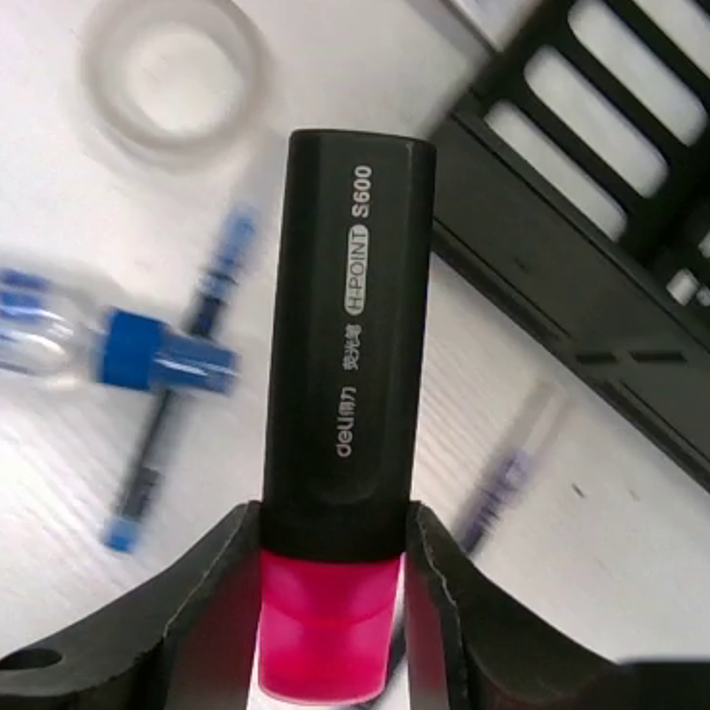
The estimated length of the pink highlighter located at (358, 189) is 102 mm.
